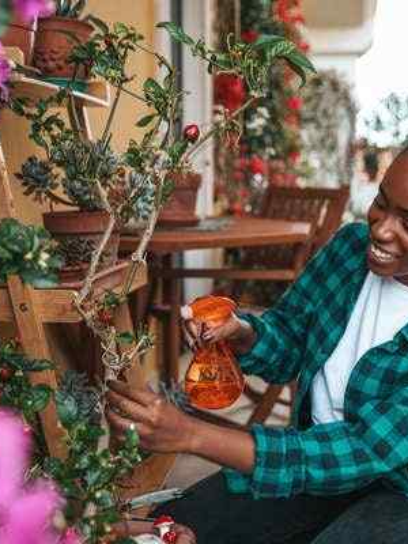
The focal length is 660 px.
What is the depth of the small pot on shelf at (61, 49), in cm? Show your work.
Opposite edges: (35, 35), (91, 35)
Actual size ≈ 11.3 cm
Size in the image = 91 - 35 = 56 px
Distance = focal length × actual size / size in the image = 660 × 11.3 / 56 = 133.2 cm
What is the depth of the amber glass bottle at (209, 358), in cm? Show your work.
Opposite edges: (212, 295), (214, 409)
Actual size ≈ 19.2 cm
Size in the image = √((214 - 212)² + (409 - 295)²) = 114 px
Distance = focal length × actual size / size in the image = 660 × 19.2 / 114 = 111.2 cm
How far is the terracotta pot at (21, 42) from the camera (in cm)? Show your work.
Opposite edges: (25, 21), (25, 64)
Actual size ≈ 8.0 cm
Size in the image = 64 - 21 = 43 px
Distance = focal length × actual size / size in the image = 660 × 8.0 / 43 = 122.8 cm
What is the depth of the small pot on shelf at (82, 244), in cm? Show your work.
Opposite edges: (47, 231), (118, 231)
Actual size ≈ 13.8 cm
Size in the image = 118 - 47 = 71 px
Distance = focal length × actual size / size in the image = 660 × 13.8 / 71 = 128.3 cm
